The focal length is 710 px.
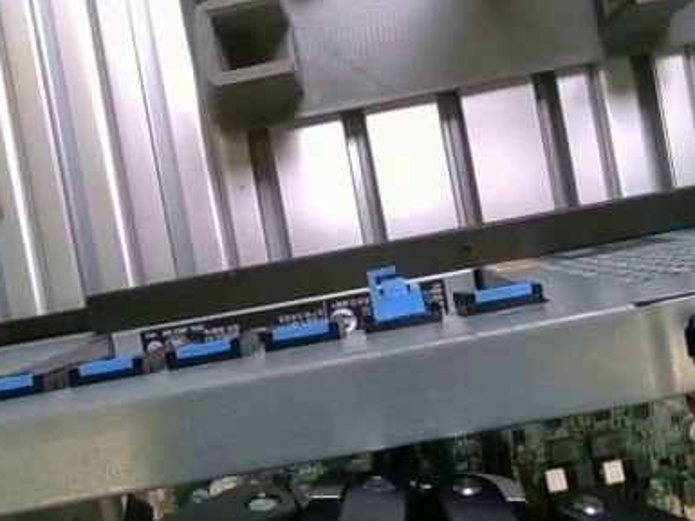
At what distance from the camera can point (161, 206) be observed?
29.1cm

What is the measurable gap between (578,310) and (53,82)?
249mm

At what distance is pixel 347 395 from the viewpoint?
0.12 meters

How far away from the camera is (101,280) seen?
0.29 metres

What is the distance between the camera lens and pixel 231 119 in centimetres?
28.4

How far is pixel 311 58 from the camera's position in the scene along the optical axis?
0.28m

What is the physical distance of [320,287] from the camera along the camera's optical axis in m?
0.27

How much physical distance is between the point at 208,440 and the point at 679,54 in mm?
255

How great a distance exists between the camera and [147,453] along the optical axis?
12.0 centimetres

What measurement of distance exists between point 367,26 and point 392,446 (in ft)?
0.67

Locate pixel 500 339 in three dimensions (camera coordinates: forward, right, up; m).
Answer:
(0.118, 0.025, -0.013)

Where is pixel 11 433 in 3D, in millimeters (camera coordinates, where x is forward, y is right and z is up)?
(120, -57, -29)

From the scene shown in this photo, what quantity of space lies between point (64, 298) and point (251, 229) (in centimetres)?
8.2

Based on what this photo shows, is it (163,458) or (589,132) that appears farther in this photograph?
(589,132)

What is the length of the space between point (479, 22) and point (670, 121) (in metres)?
0.09

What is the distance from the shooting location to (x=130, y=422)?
0.12 metres

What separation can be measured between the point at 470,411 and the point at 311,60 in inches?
7.84

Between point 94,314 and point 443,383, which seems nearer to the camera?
point 443,383

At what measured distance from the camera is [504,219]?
28.7cm

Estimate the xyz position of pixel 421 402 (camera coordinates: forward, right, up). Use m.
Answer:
(0.119, 0.012, -0.024)
